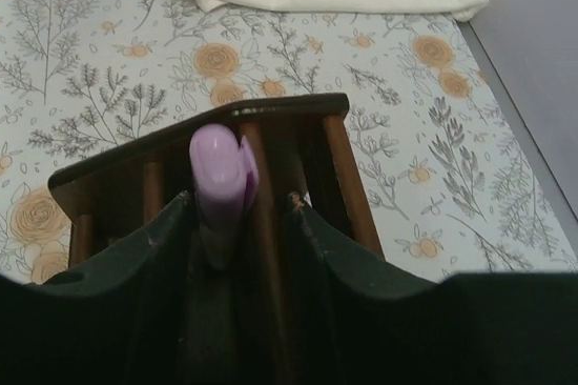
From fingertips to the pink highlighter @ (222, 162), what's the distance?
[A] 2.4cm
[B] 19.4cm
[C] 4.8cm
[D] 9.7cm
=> [A] 2.4cm
